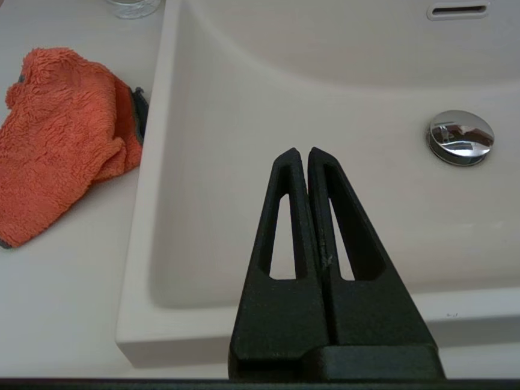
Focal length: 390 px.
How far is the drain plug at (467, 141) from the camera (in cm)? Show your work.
Real span: about 6.6 cm
Opposite edges: (428, 128), (491, 149)
Apparent span = sqrt((491 - 428)^2 + (149 - 128)^2) = 66 px
Depth = focal length * real span / apparent span = 390 * 6.6 / 66 = 39.0 cm
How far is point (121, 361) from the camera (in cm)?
25.7
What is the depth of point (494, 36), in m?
0.445
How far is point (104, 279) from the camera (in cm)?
28.9
